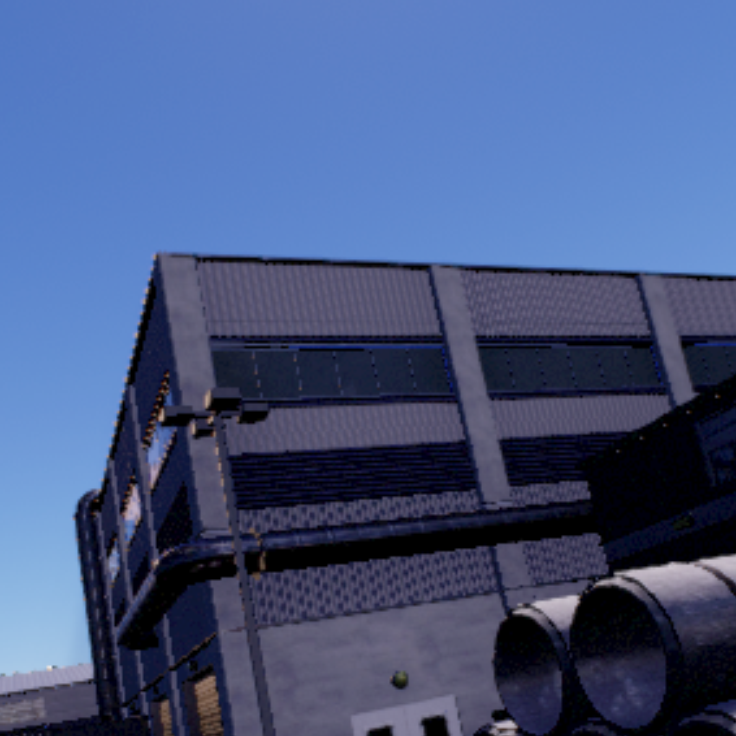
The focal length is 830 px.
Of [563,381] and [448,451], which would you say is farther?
[563,381]

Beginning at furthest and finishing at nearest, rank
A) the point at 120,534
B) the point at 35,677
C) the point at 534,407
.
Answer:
the point at 35,677 > the point at 120,534 > the point at 534,407

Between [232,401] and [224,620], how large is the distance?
5.21 m

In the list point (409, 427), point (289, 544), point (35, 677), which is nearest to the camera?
point (289, 544)

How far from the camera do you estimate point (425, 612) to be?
21.3 m

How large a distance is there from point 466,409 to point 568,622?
13.4 metres

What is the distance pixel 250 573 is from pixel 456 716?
266 inches

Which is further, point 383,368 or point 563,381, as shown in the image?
point 563,381

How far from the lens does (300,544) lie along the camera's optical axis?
1934cm

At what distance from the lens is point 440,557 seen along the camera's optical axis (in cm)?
2218

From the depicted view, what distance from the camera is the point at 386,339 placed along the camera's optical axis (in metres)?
24.6

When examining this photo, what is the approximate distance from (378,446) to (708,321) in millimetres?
14142

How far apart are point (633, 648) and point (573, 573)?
13.0 metres

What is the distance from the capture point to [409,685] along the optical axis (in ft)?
66.4

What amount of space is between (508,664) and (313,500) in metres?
9.93

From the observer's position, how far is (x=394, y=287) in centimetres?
2552

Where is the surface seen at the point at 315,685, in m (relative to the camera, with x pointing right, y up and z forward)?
(-1.29, -7.84, 19.41)

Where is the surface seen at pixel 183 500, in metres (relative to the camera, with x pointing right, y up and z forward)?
(-5.08, -3.77, 22.78)

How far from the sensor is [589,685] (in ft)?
34.1

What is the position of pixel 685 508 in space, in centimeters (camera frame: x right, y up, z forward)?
(718, -324, 1839)

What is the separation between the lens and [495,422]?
24.8 m

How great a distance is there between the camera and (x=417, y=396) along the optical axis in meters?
24.2
